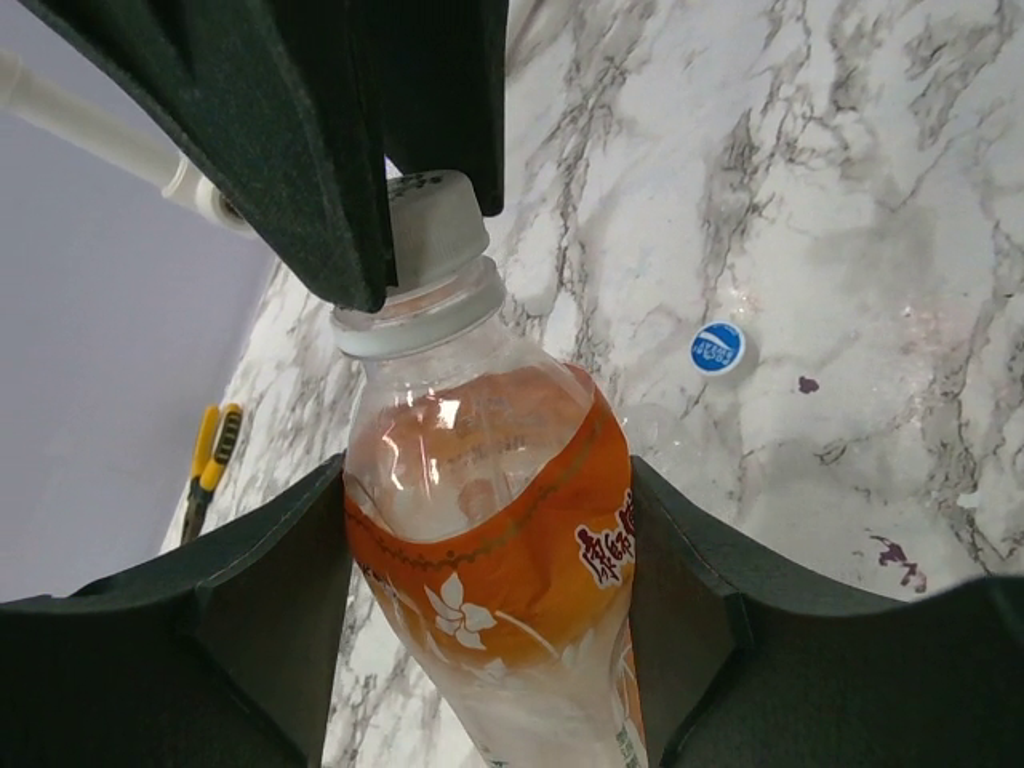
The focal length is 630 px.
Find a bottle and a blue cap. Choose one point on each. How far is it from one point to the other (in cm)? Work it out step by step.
Bottle: pixel (488, 500), depth ≈ 10.6 cm
Blue cap: pixel (716, 348), depth ≈ 30.2 cm
Difference in the image plane ≈ 10.8 cm
Depth difference = 30.2 − 10.6 = 19.6 cm
Distance = √(difference in the image plane² + depth difference²) = √(10.8² + 19.6²) = 22.4 cm
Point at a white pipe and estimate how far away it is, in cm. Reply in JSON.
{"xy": [44, 104], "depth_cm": 34.0}
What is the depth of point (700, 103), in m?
0.377
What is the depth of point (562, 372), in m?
0.127
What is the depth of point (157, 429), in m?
0.631
